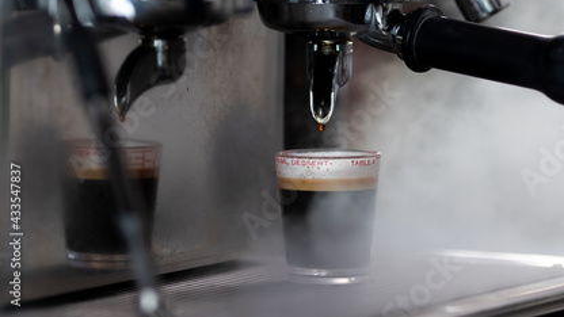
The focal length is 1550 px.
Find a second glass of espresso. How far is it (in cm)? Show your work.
Pixel: (328, 213)
Edge pixels: (326, 149), (330, 283)
Apparent size = sqrt((330 - 326)^2 + (283 - 149)^2) = 134 px
Real size: about 6.5 cm
Depth = focal length * real size / apparent size = 1550 * 6.5 / 134 = 75.2 cm
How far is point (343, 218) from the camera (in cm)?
75.2
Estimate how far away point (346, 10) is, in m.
0.671
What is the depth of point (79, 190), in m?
0.689
